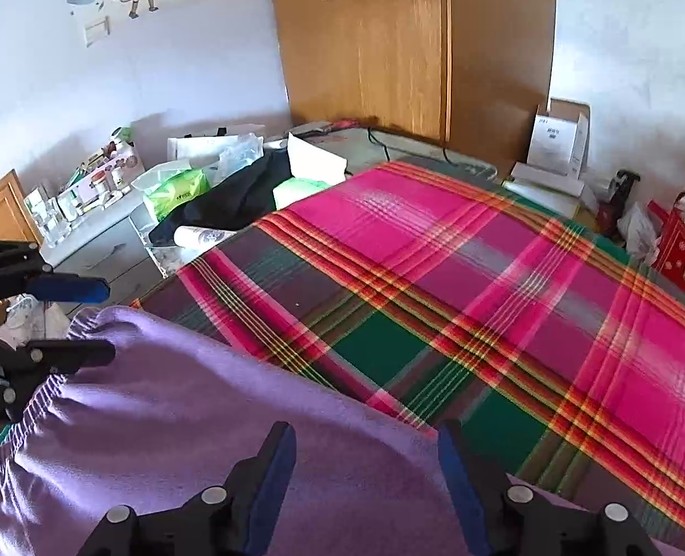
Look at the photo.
Operator: From the viewpoint of this shot, is the plaid bedspread at (538, 294) under 8 cm away? Yes or no?
Robot: No.
Operator: Determine whether the purple garment at (353, 523) is positioned at a distance of less than 20 cm from the camera. Yes or no?
Robot: Yes.
Operator: What's the distance to point (200, 271) from the camera position? Roughly is fine.
Robot: 25 cm.
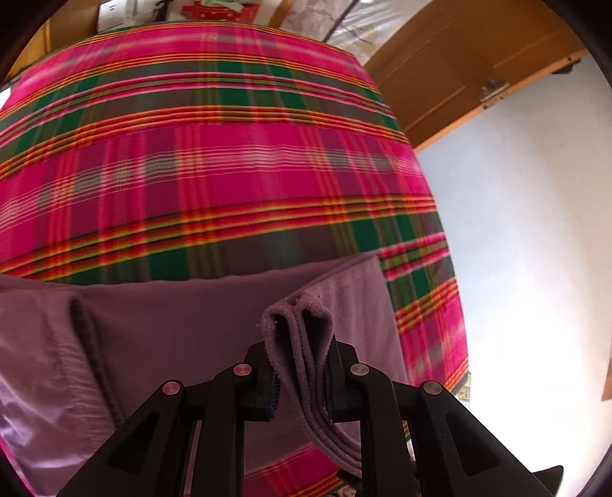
Operator: From the viewpoint of this shot, is point (167, 373) under 6 cm away? Yes or no?
Robot: No.
Operator: Determine whether point (486, 160) is positioned at a distance of less than 50 cm from the camera. Yes or no?
Robot: No.
Operator: What's the distance to the purple garment at (172, 325) from the camera position? Roughly is fine.
Robot: 14 cm.
